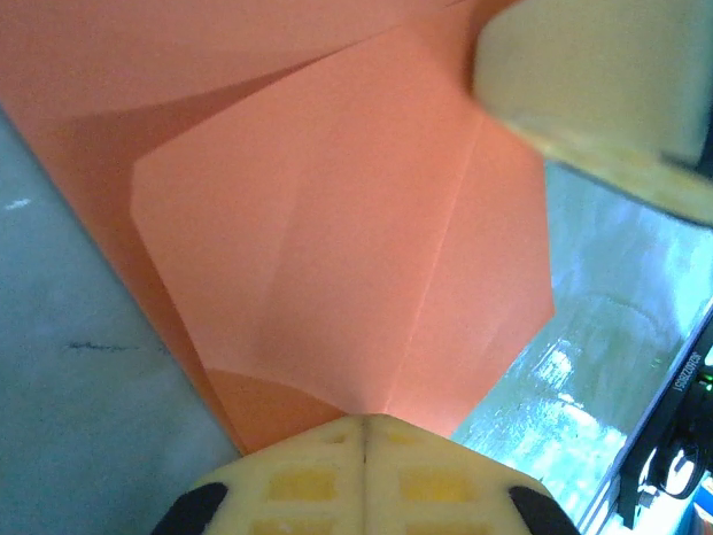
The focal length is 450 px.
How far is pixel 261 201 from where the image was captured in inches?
2.59

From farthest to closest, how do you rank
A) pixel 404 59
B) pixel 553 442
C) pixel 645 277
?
pixel 645 277, pixel 553 442, pixel 404 59

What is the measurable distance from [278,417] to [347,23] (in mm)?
65

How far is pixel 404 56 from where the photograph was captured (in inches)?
3.04

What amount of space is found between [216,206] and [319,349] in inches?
1.29

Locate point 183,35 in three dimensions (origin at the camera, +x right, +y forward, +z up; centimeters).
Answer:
(-2.1, 5.3, 2.8)

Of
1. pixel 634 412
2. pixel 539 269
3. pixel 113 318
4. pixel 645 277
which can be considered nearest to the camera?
pixel 113 318

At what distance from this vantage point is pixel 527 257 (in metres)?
0.125

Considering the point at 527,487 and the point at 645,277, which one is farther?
the point at 645,277

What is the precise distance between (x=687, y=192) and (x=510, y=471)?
57 mm

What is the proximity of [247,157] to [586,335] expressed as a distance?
0.158m

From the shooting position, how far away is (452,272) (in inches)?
4.04

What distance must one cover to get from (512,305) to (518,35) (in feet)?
0.234

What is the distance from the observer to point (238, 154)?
6.2 cm

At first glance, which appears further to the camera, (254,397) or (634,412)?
(634,412)

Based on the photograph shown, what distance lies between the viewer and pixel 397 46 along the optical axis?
7.6 centimetres

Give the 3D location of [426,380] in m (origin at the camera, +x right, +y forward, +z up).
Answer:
(0.017, 0.106, -0.027)

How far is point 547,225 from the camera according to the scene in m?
0.128

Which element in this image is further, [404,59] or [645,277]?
[645,277]

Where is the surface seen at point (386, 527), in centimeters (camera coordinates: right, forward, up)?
(0.4, 5.5, -3.2)

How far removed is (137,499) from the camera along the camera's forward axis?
64mm

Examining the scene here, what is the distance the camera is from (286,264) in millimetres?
71
